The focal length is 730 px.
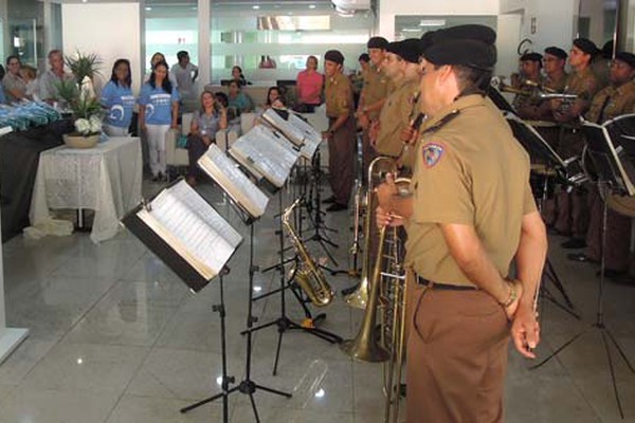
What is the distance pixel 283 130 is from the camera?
4.23m

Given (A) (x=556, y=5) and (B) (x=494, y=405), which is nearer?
(B) (x=494, y=405)

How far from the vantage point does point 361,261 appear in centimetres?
536

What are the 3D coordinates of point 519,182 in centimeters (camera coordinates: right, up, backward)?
(53, 8, -193)

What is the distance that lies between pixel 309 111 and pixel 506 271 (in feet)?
24.8

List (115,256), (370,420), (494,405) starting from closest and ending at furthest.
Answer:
(494,405) < (370,420) < (115,256)

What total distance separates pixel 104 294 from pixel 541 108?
389cm

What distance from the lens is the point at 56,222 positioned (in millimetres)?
6035

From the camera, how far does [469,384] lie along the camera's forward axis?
2.06 meters

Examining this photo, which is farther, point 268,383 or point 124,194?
point 124,194

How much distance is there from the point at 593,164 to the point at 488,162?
222 cm

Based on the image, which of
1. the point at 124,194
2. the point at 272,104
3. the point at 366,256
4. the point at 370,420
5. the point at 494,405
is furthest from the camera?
the point at 272,104

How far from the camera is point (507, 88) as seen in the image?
14.5ft

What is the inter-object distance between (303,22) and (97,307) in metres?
8.89

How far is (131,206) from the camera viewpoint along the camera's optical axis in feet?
22.4

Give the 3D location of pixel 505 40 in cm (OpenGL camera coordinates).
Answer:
(271, 246, -1053)

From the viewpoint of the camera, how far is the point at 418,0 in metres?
10.7

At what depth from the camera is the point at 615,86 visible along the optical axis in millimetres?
5148

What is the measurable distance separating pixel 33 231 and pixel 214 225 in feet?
12.8

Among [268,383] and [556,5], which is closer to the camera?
[268,383]

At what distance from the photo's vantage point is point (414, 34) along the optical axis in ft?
36.0

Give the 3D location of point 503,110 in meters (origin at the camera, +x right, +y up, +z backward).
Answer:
(1.00, 0.54, -3.92)

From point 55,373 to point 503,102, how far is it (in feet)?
8.77
